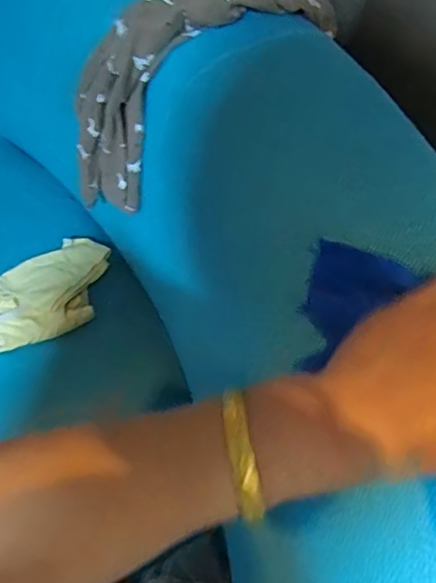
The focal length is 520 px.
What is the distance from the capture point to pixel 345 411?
0.243 m

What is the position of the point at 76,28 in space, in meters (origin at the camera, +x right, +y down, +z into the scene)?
(-0.281, -0.521, 1.036)

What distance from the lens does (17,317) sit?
2.676ft

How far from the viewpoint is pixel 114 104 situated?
1.811 feet

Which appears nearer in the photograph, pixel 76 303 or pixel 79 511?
pixel 79 511

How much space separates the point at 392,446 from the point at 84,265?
71.2 cm

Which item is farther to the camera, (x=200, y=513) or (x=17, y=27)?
(x=17, y=27)

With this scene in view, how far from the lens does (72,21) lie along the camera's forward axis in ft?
3.367

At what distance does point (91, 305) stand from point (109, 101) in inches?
14.98

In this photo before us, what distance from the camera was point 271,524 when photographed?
35.7 centimetres

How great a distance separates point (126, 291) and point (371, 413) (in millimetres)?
640

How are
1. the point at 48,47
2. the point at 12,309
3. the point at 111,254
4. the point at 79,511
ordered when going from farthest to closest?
the point at 48,47, the point at 111,254, the point at 12,309, the point at 79,511

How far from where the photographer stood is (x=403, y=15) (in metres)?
0.540

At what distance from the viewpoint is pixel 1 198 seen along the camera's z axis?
1.190m

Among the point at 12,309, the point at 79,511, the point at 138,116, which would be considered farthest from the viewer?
the point at 12,309

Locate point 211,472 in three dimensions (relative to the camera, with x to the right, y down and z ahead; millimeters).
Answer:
(-3, 81, 237)

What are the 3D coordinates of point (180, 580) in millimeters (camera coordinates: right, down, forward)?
(-41, 316, 578)

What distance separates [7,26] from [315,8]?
741mm

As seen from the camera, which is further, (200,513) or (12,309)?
(12,309)

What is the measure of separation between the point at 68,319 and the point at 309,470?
2.096 ft

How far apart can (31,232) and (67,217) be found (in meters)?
0.095

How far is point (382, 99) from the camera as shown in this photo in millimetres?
443

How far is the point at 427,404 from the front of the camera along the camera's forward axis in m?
0.238
